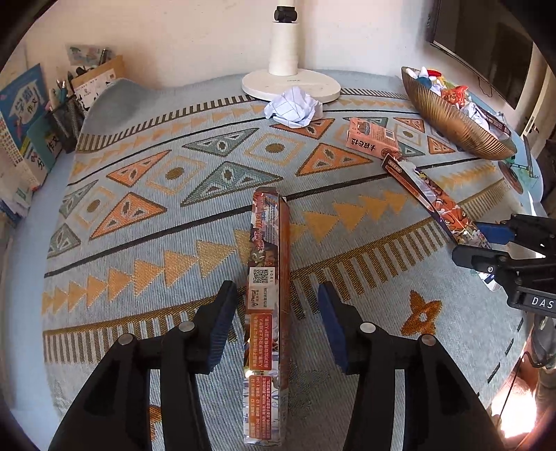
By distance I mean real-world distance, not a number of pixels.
(1) What's the as-the-crow-flies distance from point <394, 229> to point <263, 291>? A rough figure will do. Reply in plain English.
Solution: About 12cm apart.
(2) Between point <394, 229> and point <380, 128>, how much farther out is the latter? A rough figure will do. Reply in plain English.
Solution: It's 5cm farther away.
(3) I want to know how far point <121, 203> is from the camera. A rough figure will do. Reply in plain English.
Solution: Its depth is about 16cm.
(4) Looking at this photo, what's the depth of point <366, 180>? A rough figure will do. Reply in plain English.
Solution: About 18cm from the camera.
(5) is the camera less than 36cm away from point <345, 236>
True or false?
Solution: true
